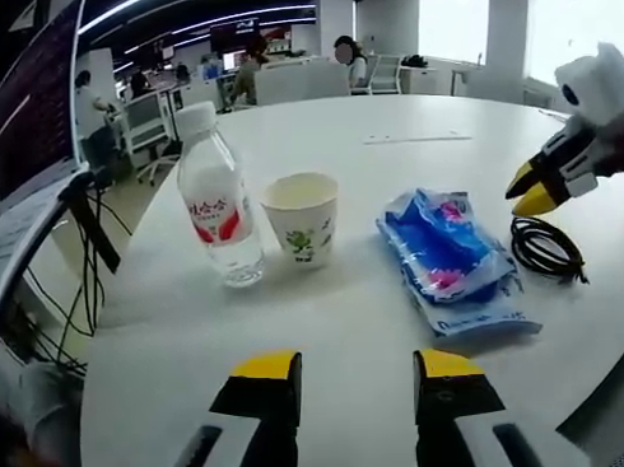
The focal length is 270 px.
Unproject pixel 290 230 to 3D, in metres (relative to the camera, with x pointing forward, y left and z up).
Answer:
(0.242, 0.019, 0.002)

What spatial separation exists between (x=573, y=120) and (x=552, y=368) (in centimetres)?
25.3

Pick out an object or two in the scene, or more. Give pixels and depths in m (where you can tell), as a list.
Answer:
- round white table (363,316): 0.226 m
- clear water bottle (220,205)
- blue wipes packet (450,256): 0.231 m
- coiled black cable (546,248)
- paper cup (301,219): 0.232 m

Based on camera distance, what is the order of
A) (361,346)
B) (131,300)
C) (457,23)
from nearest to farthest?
(361,346), (131,300), (457,23)

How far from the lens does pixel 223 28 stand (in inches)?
95.48

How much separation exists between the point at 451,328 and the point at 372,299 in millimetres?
81

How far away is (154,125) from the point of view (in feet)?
7.255

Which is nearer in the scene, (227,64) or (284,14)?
(227,64)

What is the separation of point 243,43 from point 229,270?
344.3 centimetres

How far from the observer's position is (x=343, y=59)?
219.2 centimetres

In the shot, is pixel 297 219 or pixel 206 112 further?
pixel 297 219

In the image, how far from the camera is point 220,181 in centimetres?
20.3

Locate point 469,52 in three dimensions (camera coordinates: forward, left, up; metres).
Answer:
(2.584, -2.011, 2.521)

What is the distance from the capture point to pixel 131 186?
2639 millimetres

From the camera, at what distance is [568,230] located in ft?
0.863

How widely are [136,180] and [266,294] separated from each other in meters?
3.338

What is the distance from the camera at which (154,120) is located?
219.8 cm

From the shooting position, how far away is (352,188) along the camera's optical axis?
1.314ft
